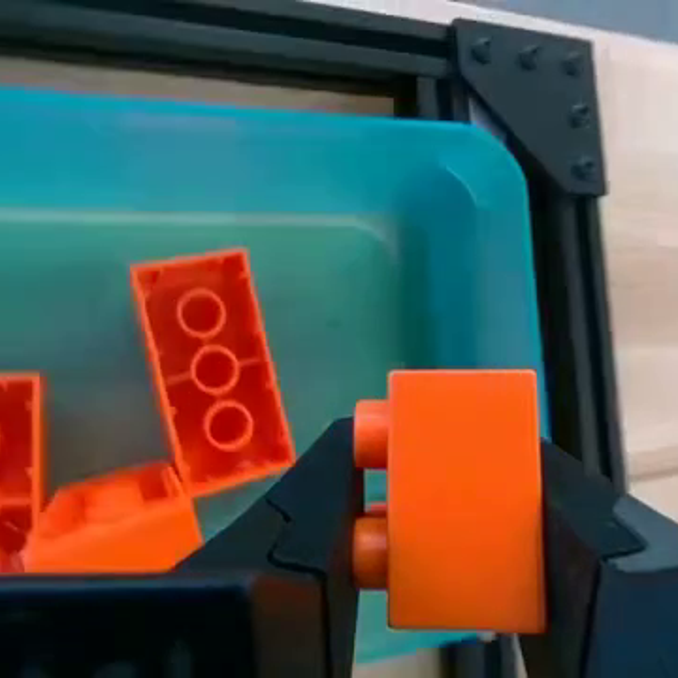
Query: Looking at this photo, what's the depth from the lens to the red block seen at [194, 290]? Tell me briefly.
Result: 6.6 inches or so.
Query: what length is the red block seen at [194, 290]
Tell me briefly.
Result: It's 2.4 inches long.
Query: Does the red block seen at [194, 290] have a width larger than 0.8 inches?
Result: yes
